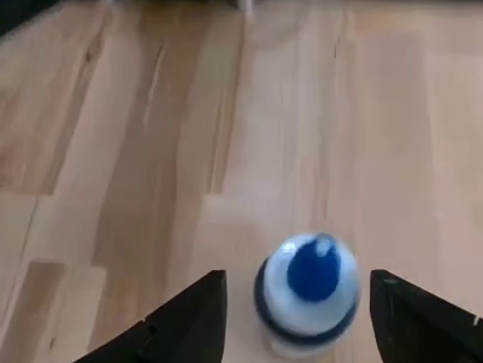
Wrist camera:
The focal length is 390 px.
What's the camera depth reading for the small food coloring bottle? Report lengths in centimetres. No need to be exact. Don't use digits.
=> Ten centimetres
